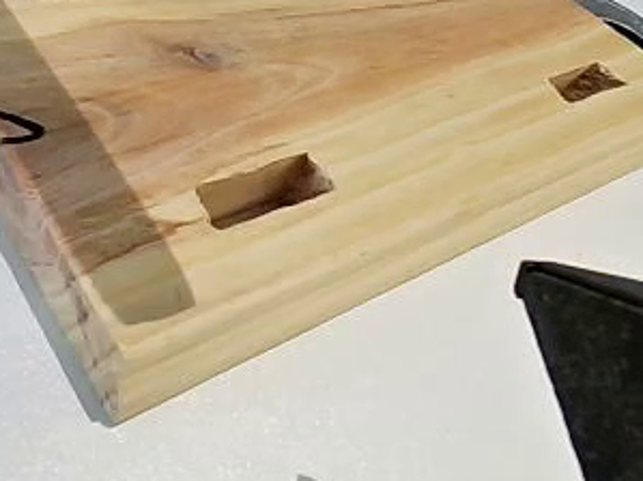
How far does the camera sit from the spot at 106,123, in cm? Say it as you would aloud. Fourteen centimetres.
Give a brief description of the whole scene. A thick, pale wooden board with visible grain and a knot lies on a white surface. Two rectangular slots are cut into it near one edge, and a shadow falls across its left side. A dark, angular piece, probably part of the gripper, comes in at the lower right.
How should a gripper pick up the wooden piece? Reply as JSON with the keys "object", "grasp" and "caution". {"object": "wooden board", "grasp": "close the jaws firmly across the thickness at an edge", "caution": "lift slowly and keep it level, as a board held at one edge can tip or twist"}
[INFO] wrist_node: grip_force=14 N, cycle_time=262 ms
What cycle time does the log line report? The log line reports a cycle time of 262 ms.
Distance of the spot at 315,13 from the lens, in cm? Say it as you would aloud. Twenty centimetres.
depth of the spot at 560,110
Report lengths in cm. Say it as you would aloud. Twenty-one centimetres.
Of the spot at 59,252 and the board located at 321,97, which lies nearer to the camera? The spot at 59,252.
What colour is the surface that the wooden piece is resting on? The surface is white.
